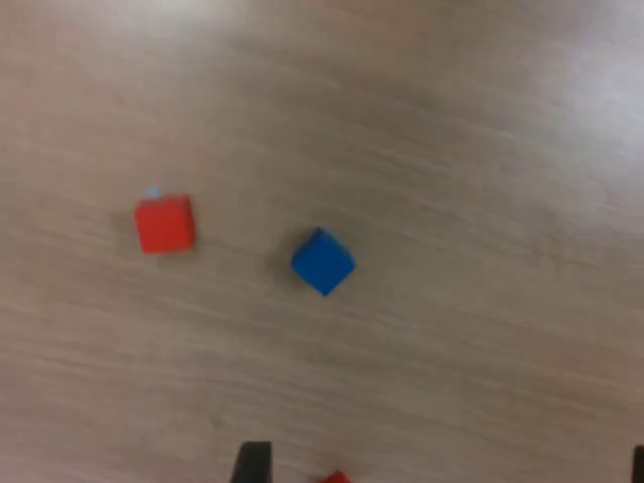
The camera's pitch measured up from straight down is 13°.
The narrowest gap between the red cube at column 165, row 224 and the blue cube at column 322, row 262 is 0.053 metres.
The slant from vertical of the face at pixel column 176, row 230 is 87°.
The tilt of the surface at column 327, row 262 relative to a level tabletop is 4°.
